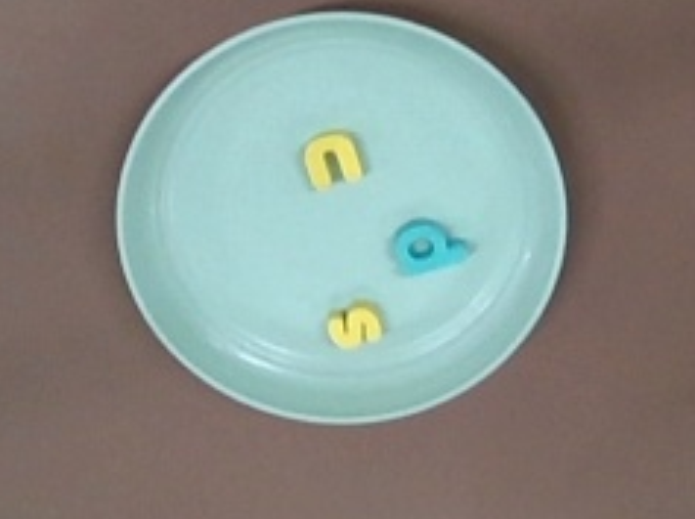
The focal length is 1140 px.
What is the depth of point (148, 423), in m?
0.566
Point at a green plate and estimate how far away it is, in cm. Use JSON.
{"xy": [268, 227], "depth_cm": 52.2}
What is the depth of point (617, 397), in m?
0.565
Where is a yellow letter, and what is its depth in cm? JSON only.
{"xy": [335, 153], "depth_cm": 50.8}
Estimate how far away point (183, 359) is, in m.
0.521
